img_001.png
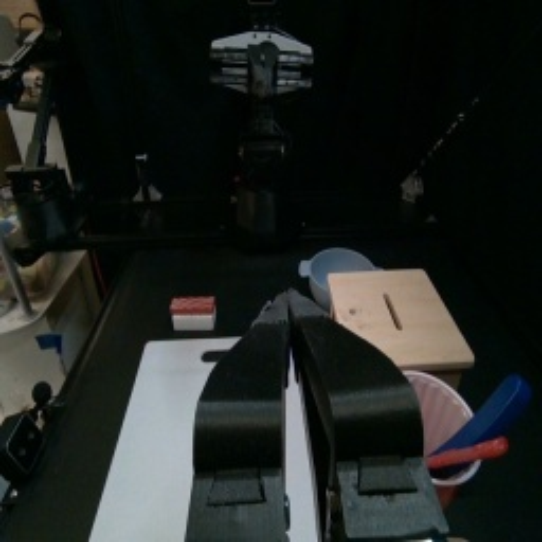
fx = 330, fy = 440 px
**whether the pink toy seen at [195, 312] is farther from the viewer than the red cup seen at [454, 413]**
Yes

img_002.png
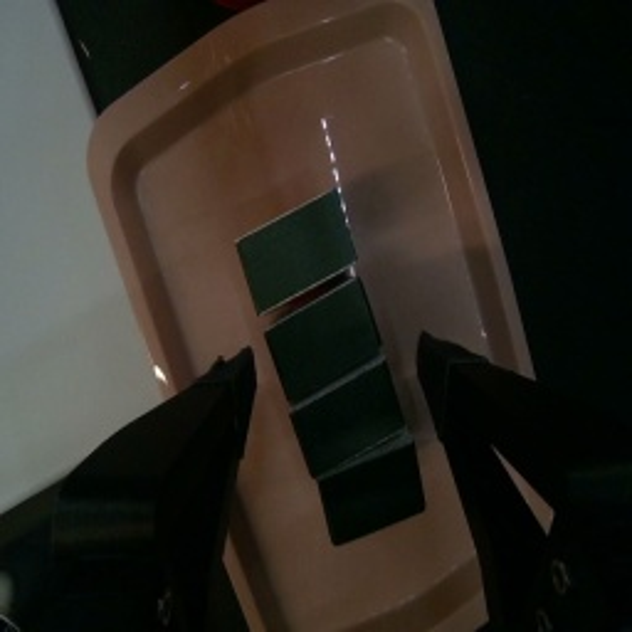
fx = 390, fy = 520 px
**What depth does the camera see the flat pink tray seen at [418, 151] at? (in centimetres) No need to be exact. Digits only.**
18

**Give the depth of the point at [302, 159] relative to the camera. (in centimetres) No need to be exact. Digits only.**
17

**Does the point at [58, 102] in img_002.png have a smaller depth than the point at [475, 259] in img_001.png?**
Yes

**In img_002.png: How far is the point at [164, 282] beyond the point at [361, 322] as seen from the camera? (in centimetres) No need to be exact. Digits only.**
4

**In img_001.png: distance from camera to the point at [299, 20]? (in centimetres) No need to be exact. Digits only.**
77

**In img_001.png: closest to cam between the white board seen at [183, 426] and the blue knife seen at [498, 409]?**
blue knife

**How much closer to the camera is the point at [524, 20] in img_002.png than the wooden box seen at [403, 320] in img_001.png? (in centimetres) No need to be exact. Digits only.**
26

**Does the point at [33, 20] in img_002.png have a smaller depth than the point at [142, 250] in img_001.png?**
Yes

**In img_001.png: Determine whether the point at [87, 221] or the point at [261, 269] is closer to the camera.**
point at [261, 269]

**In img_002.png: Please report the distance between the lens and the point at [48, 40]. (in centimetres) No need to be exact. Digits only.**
16

